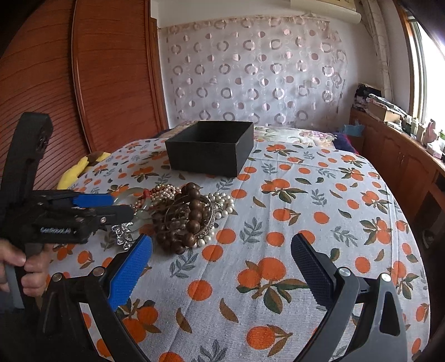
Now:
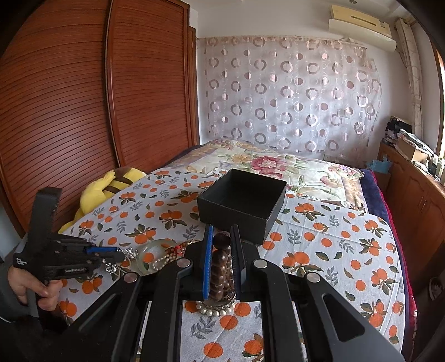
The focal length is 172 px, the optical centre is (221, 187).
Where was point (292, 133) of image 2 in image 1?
[260, 108]
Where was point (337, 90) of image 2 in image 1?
[301, 62]
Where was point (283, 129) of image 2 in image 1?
[250, 106]
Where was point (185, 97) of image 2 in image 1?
[150, 83]
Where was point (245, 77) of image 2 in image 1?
[208, 60]
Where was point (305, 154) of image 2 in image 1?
[275, 126]
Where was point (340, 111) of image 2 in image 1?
[307, 82]
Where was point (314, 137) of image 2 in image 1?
[282, 109]
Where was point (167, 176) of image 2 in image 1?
[137, 145]
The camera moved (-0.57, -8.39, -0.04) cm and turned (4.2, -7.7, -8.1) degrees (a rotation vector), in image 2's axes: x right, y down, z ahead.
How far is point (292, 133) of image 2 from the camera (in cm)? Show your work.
Same point in image 1: (260, 108)
Lens distortion: too large to triangulate
Depth by eye ~ 189.9 cm
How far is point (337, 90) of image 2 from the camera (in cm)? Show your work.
Same point in image 1: (301, 62)
Lens distortion: too large to triangulate
Depth by eye ~ 137.1 cm
